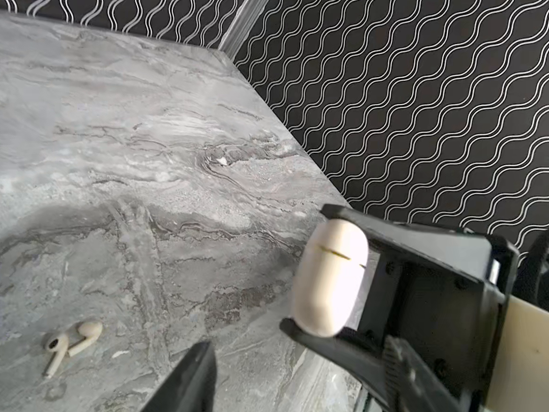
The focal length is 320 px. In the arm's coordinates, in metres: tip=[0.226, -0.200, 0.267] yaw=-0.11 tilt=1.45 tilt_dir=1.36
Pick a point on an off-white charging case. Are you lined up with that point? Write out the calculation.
Off-white charging case: pixel (330, 276)
Where the gripper would land, going straight down: below the picture
Offset right in the picture ≈ 0.008 m
Offset up in the picture ≈ 0.027 m
Picture right, in the arm's axes = (cos(yaw), sin(yaw)) = (cos(-0.11), sin(-0.11)) = (0.994, -0.110)
Picture up, in the arm's axes = (-sin(yaw), cos(yaw)) = (0.110, 0.994)
Move = offset right × picture right + offset up × picture up = 0.008 × (0.994, -0.110) + 0.027 × (0.110, 0.994) = (0.011, 0.026) m
Goal = tip + move = (0.226, -0.200) + (0.011, 0.026) = (0.237, -0.174) m
Length of the move = √(0.011² + 0.026²) = 0.028 m
Lined up (within 0.02 m)? 0.028 ≥ 0.02, so no
